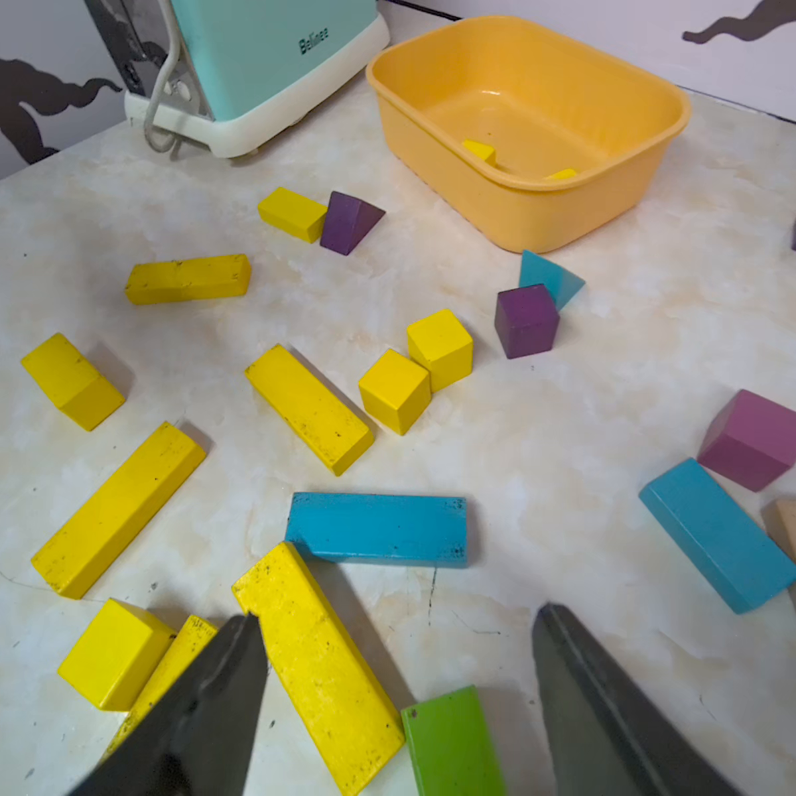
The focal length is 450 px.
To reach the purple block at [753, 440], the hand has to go right.
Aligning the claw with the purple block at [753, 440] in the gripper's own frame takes 0.166 metres right and 0.029 metres down.
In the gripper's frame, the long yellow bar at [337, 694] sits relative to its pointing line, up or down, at 0.098 metres down.
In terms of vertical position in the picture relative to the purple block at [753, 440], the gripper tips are further down.
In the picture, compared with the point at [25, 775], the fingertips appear higher.
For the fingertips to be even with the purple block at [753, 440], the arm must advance 0.115 metres.
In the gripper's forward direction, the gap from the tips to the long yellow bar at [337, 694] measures 0.046 metres.
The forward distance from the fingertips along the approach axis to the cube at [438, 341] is 0.181 metres.
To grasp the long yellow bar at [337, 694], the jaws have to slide left.
